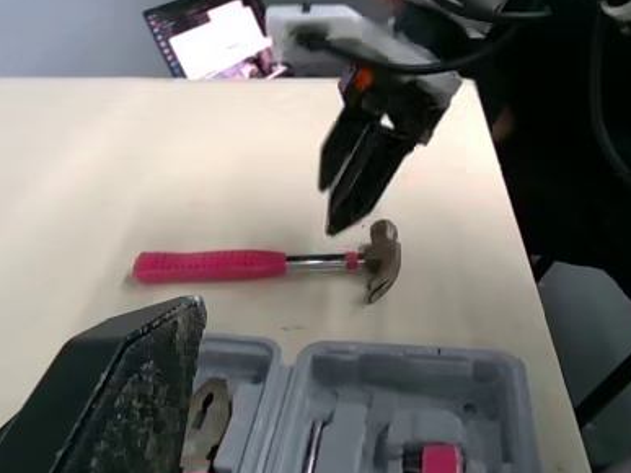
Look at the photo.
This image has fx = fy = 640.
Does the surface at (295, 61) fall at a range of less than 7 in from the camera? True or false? false
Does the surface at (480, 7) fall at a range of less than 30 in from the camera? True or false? true
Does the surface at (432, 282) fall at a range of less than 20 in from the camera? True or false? true
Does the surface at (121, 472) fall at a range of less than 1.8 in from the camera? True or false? false
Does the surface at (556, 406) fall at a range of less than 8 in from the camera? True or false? false
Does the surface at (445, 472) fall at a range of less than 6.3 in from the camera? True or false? false
